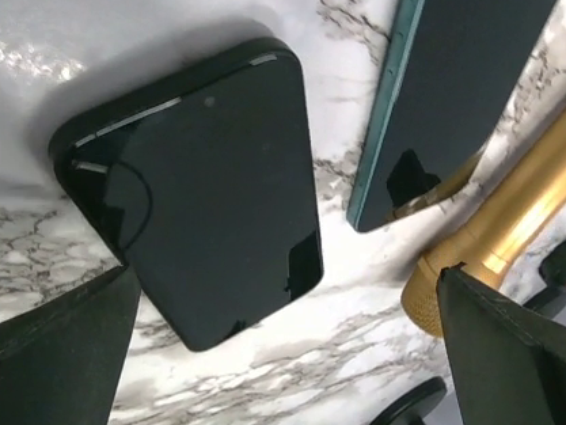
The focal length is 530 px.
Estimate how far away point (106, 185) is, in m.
0.142
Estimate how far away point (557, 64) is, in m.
0.251
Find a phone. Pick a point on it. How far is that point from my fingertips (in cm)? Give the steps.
Where the fingertips would meet: at (286, 278), depth ≈ 14.9 cm
Phone: at (189, 171), depth ≈ 15.6 cm
Forward = object depth - fingertip depth = 15.6 - 14.9 = 0.7 cm
Right of the fingertips ≈ -2.9 cm
Down from the fingertips ≈ -3.0 cm
Distance = sqrt(forward^2 + right^2 + down^2) = sqrt(0.7^2 + (-2.9)^2 + (-3.0)^2) = 4.2 cm
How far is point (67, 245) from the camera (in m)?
0.162
